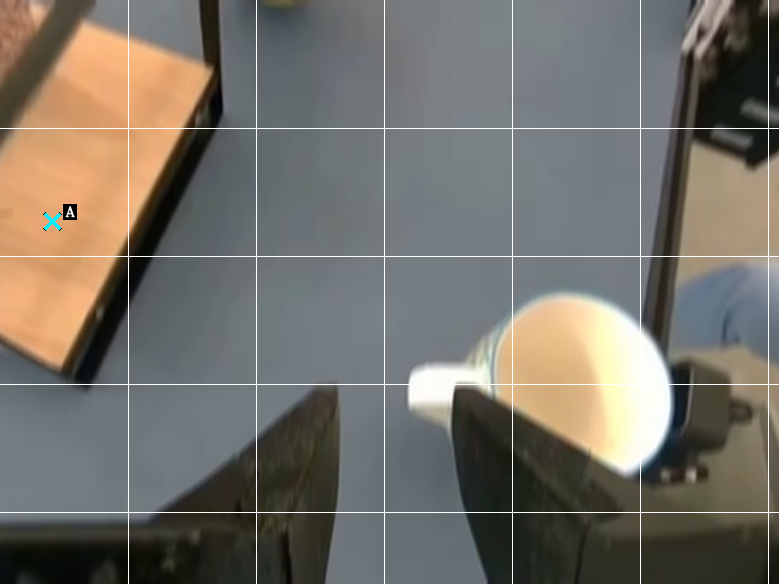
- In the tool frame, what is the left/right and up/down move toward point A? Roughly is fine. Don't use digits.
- seventeen centimetres to the left, then zero centimetres up
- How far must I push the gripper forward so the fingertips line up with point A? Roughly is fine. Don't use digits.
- nineteen centimetres
